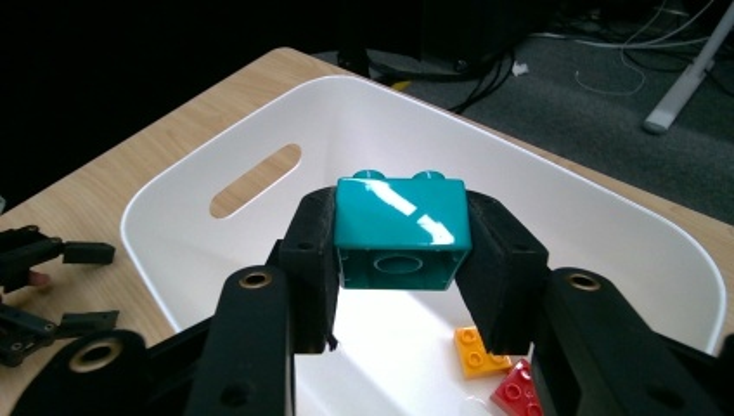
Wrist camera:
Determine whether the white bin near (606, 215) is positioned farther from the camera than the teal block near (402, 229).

Yes

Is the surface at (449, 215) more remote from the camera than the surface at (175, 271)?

No

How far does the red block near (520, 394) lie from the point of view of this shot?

About 23.9 cm

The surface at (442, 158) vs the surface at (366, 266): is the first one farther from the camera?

Yes

